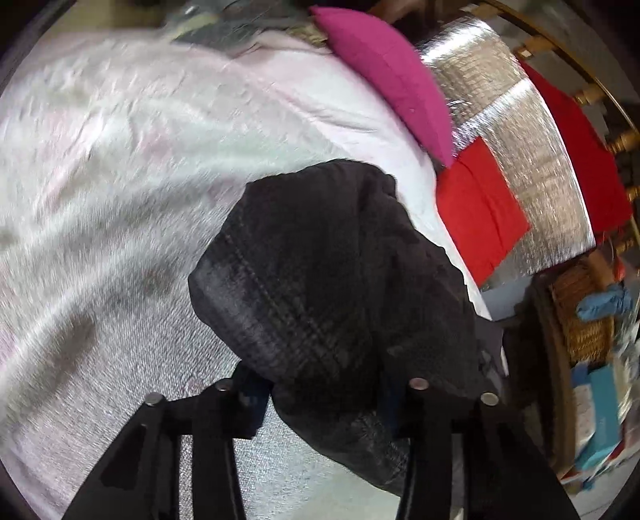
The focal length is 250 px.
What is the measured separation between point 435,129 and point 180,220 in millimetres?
425

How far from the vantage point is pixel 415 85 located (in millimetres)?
313

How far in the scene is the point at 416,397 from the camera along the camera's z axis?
73 millimetres

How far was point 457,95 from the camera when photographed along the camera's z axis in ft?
1.877

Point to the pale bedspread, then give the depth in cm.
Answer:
(120, 168), 10.6 cm

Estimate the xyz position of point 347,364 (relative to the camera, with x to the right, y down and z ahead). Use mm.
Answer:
(12, 38, 98)

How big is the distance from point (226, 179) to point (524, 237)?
3.439 feet

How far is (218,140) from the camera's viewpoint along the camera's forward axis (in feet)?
0.564

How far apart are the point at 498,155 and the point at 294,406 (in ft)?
3.204

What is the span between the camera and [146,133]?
11.9 centimetres

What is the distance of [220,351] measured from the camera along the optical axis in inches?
4.79

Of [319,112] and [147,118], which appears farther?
[319,112]

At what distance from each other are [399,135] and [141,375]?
1.623ft

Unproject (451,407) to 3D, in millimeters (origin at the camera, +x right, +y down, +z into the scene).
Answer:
(44, 45, 65)

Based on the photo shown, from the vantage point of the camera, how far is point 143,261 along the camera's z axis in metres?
0.107

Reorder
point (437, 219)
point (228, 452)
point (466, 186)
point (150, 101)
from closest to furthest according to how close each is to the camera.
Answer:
point (228, 452) < point (150, 101) < point (437, 219) < point (466, 186)

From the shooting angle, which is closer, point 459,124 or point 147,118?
point 147,118

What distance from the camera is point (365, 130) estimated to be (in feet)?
1.211
